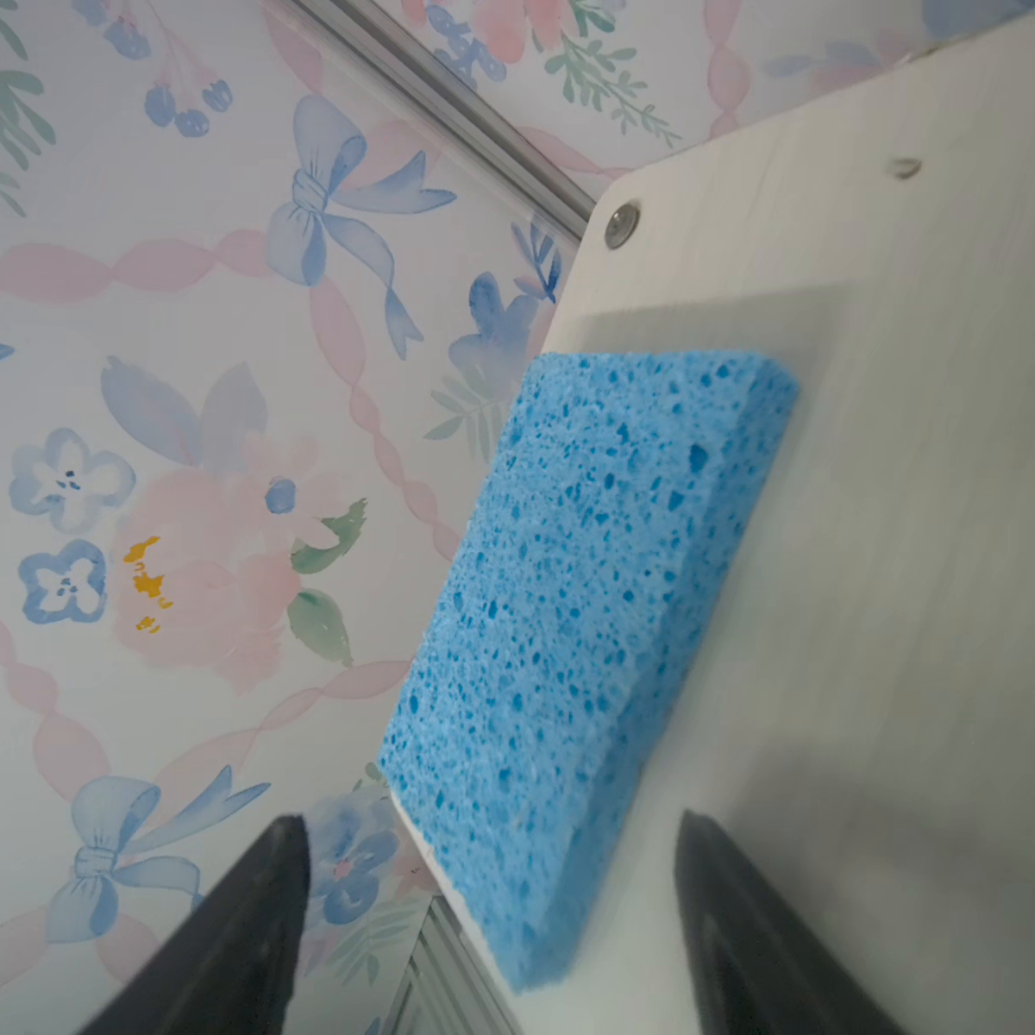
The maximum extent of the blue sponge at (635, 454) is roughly 11.9 centimetres.
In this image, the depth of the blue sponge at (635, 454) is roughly 12.3 centimetres.
